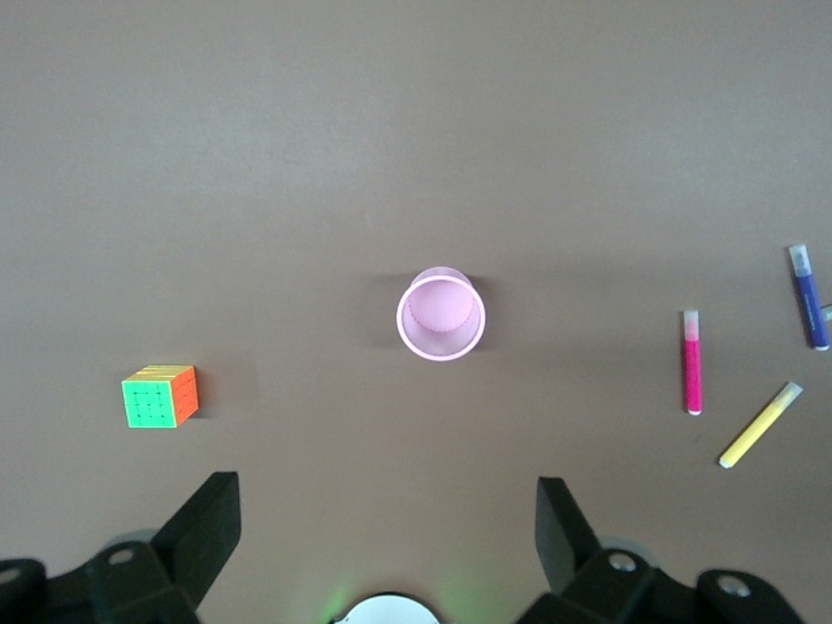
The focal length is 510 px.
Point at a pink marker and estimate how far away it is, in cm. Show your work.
Pixel: (692, 363)
Edge pixels: (691, 311), (694, 415)
Size in pixels = √((694 - 691)² + (415 - 311)²) = 104 px
Physical size ≈ 13.0 cm
Depth = focal length × physical size / size in pixels = 510 × 13.0 / 104 = 63.8 cm
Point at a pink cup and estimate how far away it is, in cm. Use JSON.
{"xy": [441, 313], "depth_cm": 60.1}
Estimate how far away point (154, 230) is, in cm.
60.8
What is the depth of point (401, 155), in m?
0.574
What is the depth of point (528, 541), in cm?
67.6
